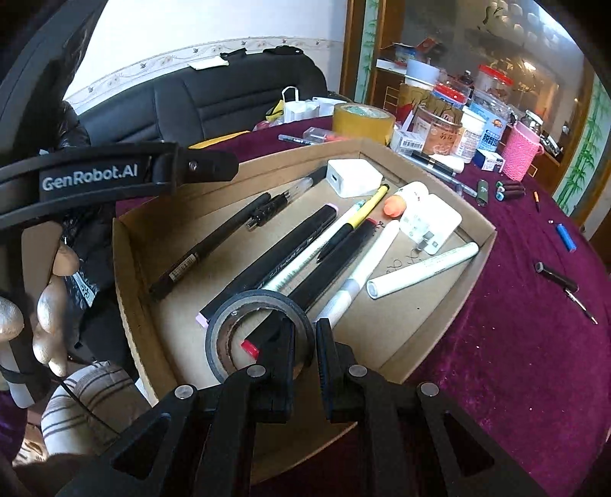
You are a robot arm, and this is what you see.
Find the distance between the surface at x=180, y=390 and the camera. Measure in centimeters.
6.5 cm.
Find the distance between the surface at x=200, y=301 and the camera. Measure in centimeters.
15.5 cm.
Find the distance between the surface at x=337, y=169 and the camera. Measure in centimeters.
23.2 cm.
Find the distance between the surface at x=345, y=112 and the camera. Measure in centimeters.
31.7 cm.
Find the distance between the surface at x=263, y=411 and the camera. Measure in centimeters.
6.4 cm.
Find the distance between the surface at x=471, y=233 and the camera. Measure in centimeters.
20.5 cm.
